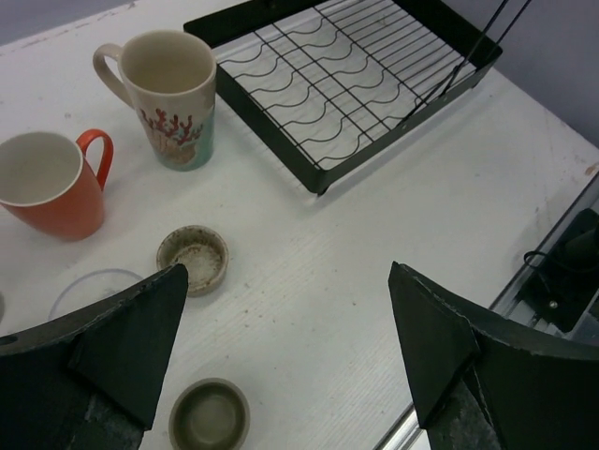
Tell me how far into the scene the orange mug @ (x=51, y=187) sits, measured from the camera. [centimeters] 37 centimeters
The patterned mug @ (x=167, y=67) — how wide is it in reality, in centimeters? 10 centimeters
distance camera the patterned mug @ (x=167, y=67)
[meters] 0.40 meters
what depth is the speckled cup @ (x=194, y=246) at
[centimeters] 41 centimeters
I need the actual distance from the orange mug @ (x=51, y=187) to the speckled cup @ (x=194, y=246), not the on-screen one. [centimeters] 15 centimeters
